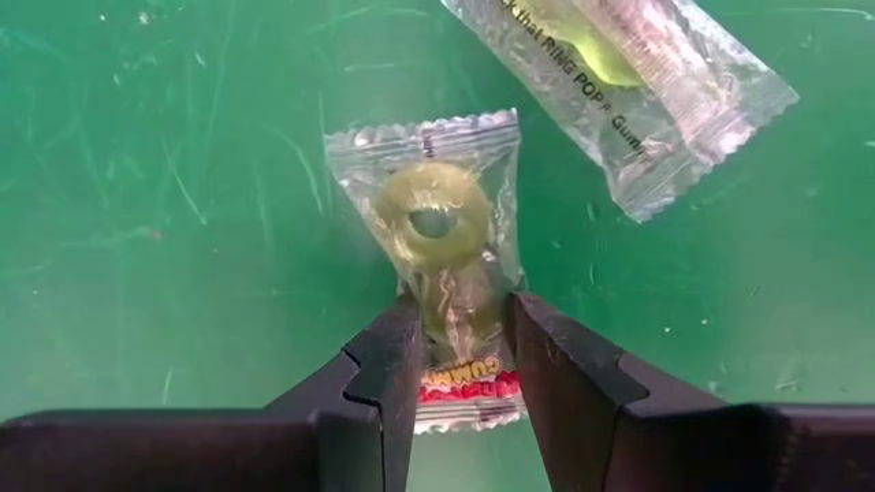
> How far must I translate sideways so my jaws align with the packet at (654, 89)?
Right: 37mm.
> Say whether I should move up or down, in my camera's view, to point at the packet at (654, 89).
Up.
